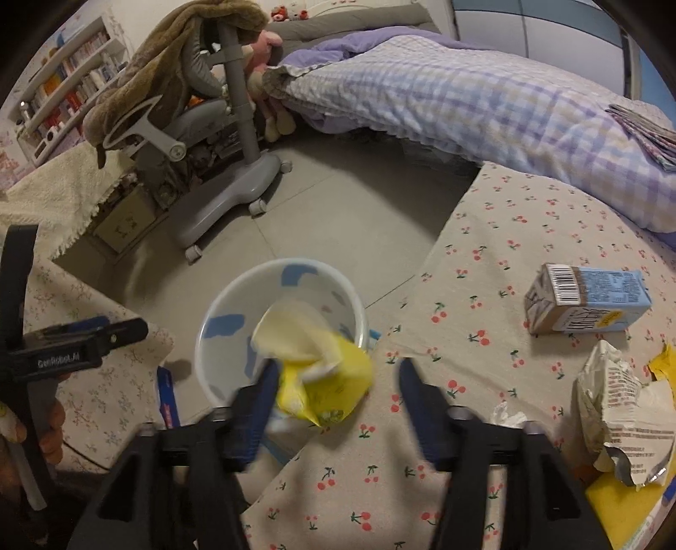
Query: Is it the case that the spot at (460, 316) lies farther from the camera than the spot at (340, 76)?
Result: No.
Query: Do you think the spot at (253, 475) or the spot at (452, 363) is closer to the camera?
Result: The spot at (452, 363).
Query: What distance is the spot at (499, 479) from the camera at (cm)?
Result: 11.3 centimetres.
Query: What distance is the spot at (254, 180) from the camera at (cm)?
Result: 91.5 centimetres.
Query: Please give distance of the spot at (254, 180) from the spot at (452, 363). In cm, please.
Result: 99.5 centimetres.
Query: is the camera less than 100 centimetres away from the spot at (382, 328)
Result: Yes.
